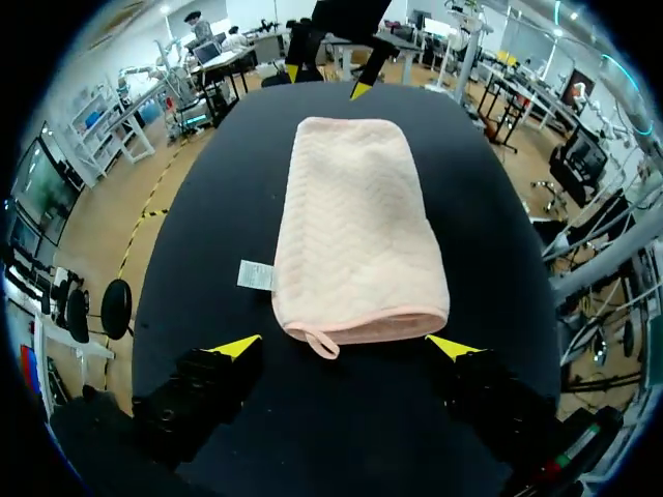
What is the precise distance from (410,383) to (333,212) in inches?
8.32

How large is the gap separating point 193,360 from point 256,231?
0.235 m

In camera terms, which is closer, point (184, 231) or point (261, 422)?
point (261, 422)

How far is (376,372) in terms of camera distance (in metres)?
0.205

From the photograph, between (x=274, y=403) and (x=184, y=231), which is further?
(x=184, y=231)

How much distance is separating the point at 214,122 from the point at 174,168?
23.89 inches

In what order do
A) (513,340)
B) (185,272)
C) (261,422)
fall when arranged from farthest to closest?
1. (185,272)
2. (513,340)
3. (261,422)

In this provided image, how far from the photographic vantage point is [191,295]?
23.9 centimetres

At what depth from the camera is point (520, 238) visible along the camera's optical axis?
0.276 meters

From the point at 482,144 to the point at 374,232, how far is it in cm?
41.0

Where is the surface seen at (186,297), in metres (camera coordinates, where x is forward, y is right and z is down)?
(0.238, -0.204, 0.055)

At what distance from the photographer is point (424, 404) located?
18.5cm

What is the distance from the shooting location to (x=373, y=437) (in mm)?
171

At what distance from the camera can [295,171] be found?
0.287 metres

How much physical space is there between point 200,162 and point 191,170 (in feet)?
0.087

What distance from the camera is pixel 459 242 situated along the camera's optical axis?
0.272 metres

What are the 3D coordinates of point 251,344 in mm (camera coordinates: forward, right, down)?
(86, -39, 39)

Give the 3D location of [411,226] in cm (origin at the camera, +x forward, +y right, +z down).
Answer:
(23.1, 7.9, -3.3)

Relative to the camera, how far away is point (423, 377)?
200mm

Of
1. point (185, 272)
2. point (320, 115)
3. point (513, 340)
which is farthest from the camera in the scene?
point (320, 115)

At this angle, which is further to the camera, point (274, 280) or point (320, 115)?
point (320, 115)

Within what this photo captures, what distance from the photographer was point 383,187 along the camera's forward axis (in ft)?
0.860
